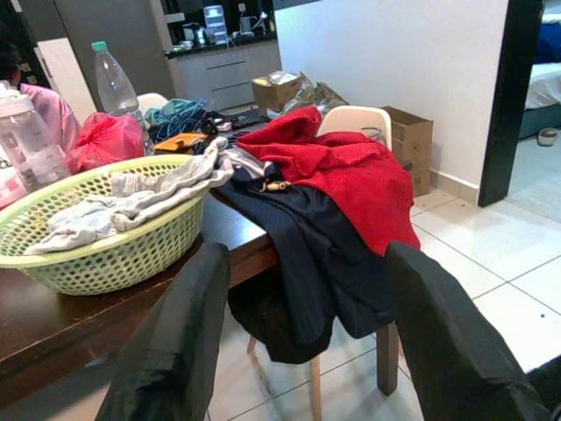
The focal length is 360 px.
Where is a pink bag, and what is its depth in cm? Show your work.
Location: (110, 139)
Edge pixels: (74, 145), (141, 129)
Span in the image = sqrt((141 - 74)^2 + (145 - 129)^2) = 69 px
True span: about 13.8 cm
Distance from the camera = focal length * true span / span in the image = 360 * 13.8 / 69 = 72.0 cm
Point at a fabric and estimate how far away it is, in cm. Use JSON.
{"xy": [347, 166], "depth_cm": 57.2}
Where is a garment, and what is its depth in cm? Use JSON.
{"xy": [67, 231], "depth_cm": 36.9}
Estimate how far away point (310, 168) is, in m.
0.56
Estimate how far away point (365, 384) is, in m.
1.00
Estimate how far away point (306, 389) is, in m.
1.01
